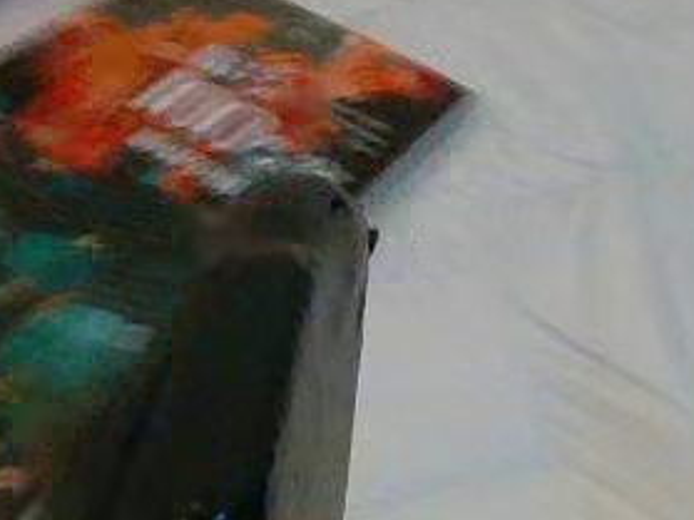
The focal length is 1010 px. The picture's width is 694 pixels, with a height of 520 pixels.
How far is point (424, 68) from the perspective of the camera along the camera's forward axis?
13.95 inches

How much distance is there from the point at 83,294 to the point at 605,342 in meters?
0.14

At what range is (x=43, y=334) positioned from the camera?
0.28 meters

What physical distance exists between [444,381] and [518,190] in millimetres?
77

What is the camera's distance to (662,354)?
0.888 feet

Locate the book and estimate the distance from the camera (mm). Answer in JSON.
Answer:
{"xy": [90, 190], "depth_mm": 314}

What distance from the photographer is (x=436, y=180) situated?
1.042 feet

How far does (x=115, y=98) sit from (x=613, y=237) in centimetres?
16.9

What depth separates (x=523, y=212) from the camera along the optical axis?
1.008ft

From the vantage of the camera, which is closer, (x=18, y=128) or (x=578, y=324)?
(x=578, y=324)

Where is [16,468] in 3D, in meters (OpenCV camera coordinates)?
(-0.077, 0.048, 0.256)

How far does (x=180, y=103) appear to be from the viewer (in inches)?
13.45

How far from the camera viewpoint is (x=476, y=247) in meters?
0.30

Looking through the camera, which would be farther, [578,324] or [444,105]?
[444,105]

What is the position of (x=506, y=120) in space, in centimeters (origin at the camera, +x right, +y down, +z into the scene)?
(5.4, -4.7, 33.7)

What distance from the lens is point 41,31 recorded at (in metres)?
0.37

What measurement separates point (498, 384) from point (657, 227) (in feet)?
0.26
